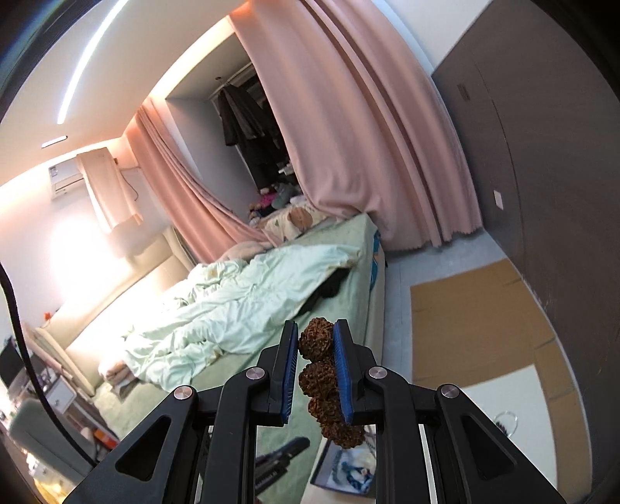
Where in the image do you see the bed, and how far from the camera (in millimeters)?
[348,248], 975 millimeters

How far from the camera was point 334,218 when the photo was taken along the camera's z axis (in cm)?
174.0

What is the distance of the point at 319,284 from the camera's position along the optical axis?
88.5 cm

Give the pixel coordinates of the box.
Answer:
(345, 472)

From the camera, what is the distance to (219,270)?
1.512m

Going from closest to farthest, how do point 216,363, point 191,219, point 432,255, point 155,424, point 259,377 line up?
1. point 155,424
2. point 259,377
3. point 216,363
4. point 432,255
5. point 191,219

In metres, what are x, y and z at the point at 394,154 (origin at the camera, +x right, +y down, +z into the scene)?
(0.522, -0.722, 1.352)

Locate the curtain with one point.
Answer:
(367, 135)

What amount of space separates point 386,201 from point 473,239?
2.336 feet

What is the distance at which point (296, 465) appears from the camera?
0.361 m

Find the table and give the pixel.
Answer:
(503, 399)

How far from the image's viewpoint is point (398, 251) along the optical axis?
183.0 cm

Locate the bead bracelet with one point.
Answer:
(315, 378)

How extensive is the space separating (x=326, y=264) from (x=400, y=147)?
0.948 m

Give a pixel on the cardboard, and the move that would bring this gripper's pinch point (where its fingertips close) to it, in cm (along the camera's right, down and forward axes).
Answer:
(464,309), offset (75.7, 17.9, 88.2)

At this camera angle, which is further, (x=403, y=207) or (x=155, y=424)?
(x=403, y=207)

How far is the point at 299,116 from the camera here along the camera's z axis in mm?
1367

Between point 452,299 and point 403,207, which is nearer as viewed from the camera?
point 452,299

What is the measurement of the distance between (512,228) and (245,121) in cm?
219.2

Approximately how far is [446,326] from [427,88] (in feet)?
4.606

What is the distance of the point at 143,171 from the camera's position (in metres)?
1.944

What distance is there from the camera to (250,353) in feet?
2.591

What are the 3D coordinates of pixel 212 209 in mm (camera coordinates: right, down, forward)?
(-884, -506, 1924)
